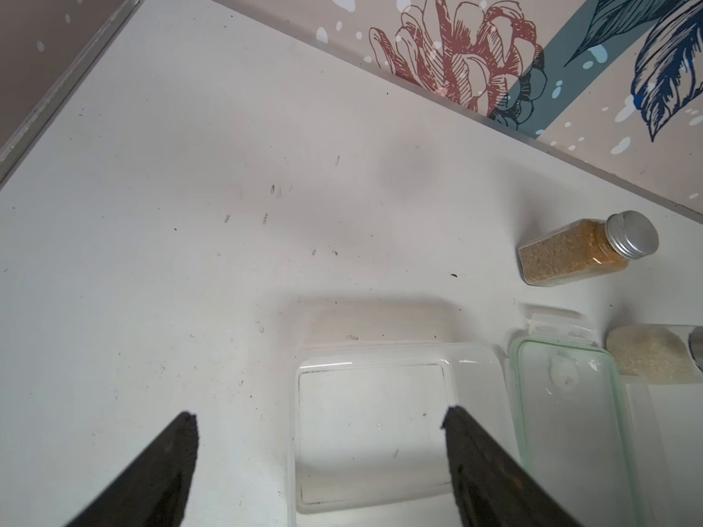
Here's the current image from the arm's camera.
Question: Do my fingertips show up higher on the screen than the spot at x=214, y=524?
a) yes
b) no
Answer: a

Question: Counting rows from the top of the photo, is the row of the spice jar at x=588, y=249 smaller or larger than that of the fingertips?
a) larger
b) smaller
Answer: b

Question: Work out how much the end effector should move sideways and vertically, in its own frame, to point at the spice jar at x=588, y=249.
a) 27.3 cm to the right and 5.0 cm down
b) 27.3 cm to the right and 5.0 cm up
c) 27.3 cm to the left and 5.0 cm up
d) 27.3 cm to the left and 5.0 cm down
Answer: a

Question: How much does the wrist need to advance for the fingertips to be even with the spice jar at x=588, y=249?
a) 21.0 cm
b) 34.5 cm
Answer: a

